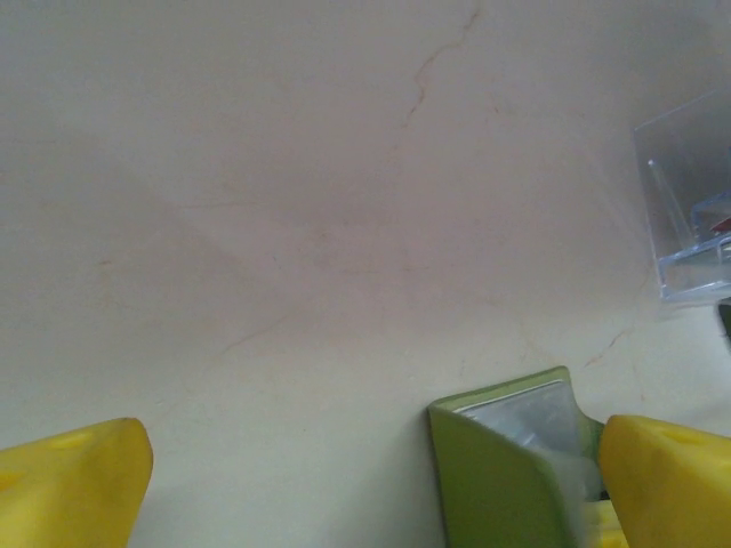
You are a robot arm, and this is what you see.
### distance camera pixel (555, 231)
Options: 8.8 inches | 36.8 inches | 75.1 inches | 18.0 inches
8.8 inches

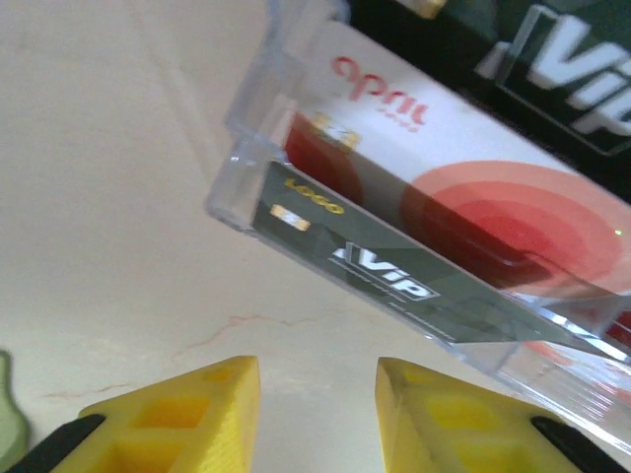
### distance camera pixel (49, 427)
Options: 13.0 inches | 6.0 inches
6.0 inches

